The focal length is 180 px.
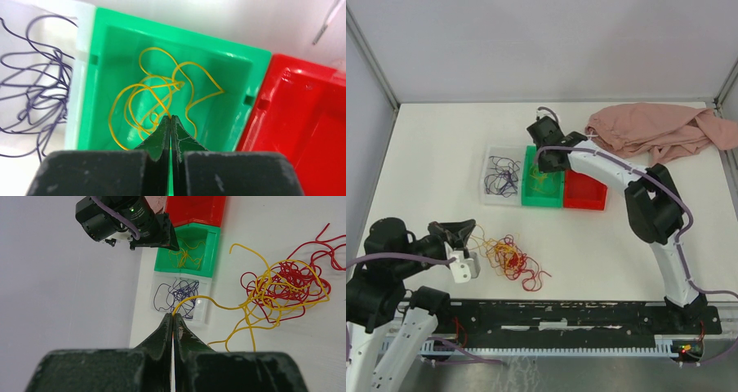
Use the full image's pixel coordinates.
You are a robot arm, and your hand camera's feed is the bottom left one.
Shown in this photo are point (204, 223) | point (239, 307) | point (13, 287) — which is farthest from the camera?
point (13, 287)

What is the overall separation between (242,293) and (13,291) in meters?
0.668

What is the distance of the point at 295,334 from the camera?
297 mm

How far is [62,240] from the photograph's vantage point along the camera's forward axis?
615mm

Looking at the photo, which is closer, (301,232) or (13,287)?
(301,232)

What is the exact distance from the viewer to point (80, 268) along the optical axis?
0.655 meters

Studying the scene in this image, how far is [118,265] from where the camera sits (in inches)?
29.23

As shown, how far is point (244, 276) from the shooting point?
0.381 metres

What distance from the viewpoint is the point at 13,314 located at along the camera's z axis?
21.44 inches

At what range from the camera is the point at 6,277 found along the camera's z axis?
1.738ft

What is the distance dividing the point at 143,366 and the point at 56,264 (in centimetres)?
71.5

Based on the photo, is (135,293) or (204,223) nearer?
(204,223)

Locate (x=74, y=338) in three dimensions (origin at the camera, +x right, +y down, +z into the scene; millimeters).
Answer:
(-378, 163, 655)

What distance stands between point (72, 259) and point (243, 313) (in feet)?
1.984

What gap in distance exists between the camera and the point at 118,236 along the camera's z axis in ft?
1.276

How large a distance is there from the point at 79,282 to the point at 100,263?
0.108 m

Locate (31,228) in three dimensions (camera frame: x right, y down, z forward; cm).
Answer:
(-46.6, -21.3, 56.0)
